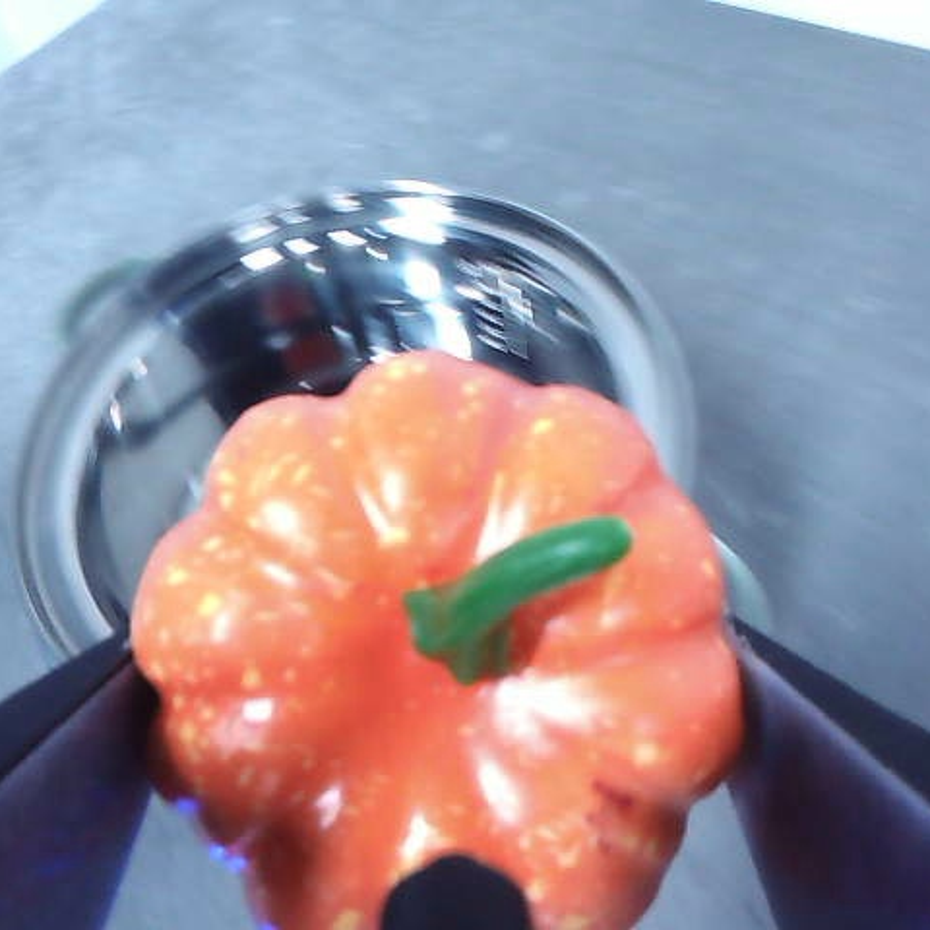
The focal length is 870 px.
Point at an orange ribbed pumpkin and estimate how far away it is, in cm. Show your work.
Location: (446, 661)
Endpoints: (134, 641), (725, 641)
Apparent size = 725 - 134 = 591 px
Real size ~ 6.5 cm
Depth = focal length * real size / apparent size = 870 * 6.5 / 591 = 9.6 cm
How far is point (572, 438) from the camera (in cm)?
10.2
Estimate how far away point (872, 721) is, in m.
0.081
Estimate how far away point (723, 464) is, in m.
0.428
